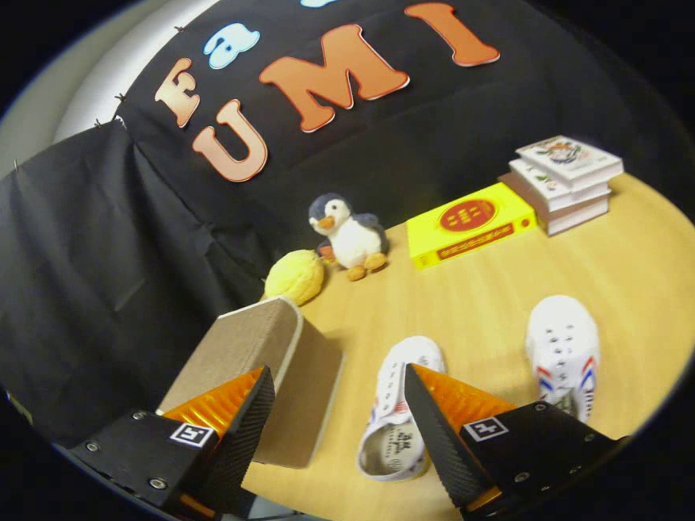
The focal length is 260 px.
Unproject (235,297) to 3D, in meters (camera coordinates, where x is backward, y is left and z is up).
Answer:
(-1.119, 0.520, -0.198)

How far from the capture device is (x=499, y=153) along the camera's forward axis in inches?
22.97

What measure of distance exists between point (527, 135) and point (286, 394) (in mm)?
866

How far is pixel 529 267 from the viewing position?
355 millimetres

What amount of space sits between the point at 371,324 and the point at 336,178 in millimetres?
550

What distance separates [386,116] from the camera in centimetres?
61.2

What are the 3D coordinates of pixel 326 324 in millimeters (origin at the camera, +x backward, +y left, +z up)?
(-526, 43, -154)

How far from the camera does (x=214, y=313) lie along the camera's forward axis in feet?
3.533

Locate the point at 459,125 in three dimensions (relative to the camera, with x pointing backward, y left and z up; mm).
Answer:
(-571, -309, 419)

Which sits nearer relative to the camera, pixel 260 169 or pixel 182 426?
pixel 182 426

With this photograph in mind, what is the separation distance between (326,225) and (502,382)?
1.583 ft

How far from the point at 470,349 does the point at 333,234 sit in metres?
0.411

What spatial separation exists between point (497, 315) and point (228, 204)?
40.98 inches

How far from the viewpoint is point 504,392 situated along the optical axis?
0.222 metres

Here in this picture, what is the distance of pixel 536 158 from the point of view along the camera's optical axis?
1.393 feet

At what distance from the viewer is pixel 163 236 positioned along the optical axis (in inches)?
37.49

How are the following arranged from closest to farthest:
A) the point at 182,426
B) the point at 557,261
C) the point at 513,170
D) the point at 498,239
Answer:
the point at 182,426, the point at 557,261, the point at 498,239, the point at 513,170

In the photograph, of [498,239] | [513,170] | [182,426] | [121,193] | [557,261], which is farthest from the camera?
[121,193]

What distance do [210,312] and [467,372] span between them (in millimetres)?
1127

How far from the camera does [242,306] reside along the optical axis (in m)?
1.131

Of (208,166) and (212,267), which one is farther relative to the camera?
(212,267)

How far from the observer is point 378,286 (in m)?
0.547

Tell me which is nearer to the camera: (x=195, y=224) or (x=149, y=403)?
(x=149, y=403)
